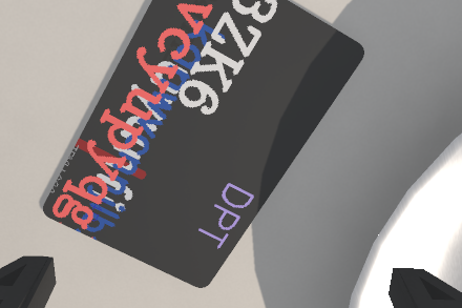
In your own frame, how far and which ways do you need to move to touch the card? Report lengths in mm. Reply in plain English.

You'd move 7 millimetres to the left, 13 millimetres up and 45 millimetres forward.

